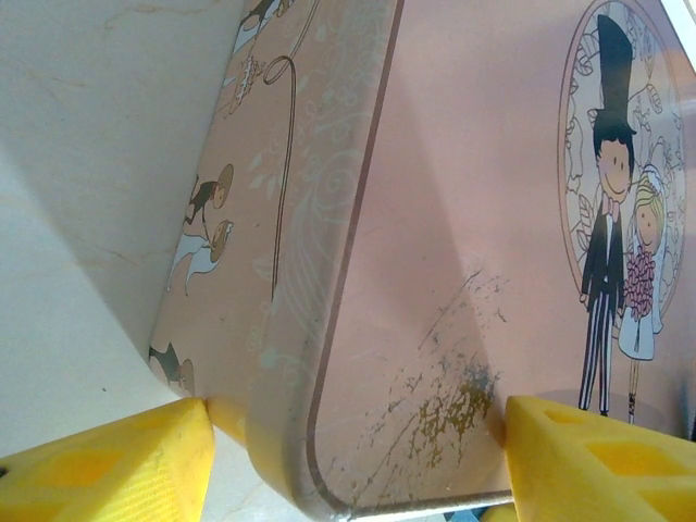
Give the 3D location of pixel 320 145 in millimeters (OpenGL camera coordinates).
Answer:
(-5, 22, -81)

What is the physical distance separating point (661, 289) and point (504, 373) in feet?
0.364

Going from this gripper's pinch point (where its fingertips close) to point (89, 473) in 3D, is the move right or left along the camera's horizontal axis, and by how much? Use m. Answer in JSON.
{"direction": "left", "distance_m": 0.044}

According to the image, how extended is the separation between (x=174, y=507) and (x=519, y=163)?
0.103 m

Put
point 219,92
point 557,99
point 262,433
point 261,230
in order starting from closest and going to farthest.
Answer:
point 262,433 < point 261,230 < point 557,99 < point 219,92

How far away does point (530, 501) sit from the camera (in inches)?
3.12

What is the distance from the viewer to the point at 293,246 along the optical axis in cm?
7.9

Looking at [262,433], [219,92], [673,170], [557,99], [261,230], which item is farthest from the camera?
[673,170]

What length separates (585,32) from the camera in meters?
0.124

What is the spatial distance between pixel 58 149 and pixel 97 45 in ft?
0.104

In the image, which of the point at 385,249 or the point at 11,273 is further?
the point at 11,273

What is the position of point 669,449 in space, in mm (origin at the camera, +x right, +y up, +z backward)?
(50, -30, -66)

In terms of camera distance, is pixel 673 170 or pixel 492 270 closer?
pixel 492 270

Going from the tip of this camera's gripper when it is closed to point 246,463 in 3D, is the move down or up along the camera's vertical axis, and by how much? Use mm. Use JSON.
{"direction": "down", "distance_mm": 35}

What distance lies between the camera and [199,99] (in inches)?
5.33

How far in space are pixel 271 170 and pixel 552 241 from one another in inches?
2.97

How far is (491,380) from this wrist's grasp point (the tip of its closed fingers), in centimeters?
3.2

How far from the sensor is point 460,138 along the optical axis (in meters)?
0.090

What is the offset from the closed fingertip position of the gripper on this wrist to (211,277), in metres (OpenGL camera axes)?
(-0.035, 0.031, -0.012)

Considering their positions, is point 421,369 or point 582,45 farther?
point 582,45

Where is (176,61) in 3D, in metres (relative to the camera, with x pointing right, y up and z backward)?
(-0.053, 0.061, -0.131)

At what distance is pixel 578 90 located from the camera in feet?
0.400

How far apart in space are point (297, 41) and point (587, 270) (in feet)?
0.339

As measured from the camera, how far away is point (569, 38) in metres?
0.118

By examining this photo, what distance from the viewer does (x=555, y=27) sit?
11.4 cm

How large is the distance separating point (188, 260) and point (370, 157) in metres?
0.069

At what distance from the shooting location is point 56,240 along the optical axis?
11.1 centimetres
